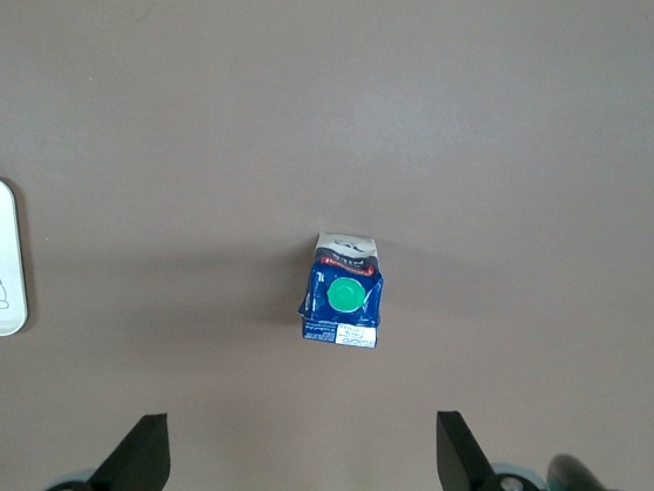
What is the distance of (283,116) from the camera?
597 mm

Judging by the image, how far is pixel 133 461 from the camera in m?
0.121

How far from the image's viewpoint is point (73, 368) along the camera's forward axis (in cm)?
65.0

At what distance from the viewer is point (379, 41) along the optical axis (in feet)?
1.910

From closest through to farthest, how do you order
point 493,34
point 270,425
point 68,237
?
1. point 493,34
2. point 68,237
3. point 270,425

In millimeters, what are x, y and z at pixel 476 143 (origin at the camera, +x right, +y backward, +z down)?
(197, -600, -134)

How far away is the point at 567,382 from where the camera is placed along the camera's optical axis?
65.0 cm

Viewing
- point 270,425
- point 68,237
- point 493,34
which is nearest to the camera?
point 493,34

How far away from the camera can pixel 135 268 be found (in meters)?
0.629

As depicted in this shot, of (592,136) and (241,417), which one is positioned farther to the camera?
(241,417)

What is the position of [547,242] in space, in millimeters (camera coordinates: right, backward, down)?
(304, -620, -4)

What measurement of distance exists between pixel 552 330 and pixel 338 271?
15.01 inches

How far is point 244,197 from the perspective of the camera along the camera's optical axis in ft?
2.013

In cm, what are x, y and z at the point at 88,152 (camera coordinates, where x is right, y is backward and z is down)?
(-31.6, -60.6, -12.4)

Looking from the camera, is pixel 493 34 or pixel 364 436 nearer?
pixel 493 34

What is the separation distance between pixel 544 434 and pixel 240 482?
46.1cm

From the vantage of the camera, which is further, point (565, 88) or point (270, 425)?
point (270, 425)

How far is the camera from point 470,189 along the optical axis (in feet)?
2.000

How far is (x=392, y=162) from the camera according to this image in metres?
0.605

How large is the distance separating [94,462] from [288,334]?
14.02 inches

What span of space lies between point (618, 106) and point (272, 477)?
28.03 inches

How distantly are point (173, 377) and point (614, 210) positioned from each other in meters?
0.660

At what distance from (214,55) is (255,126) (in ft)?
0.333
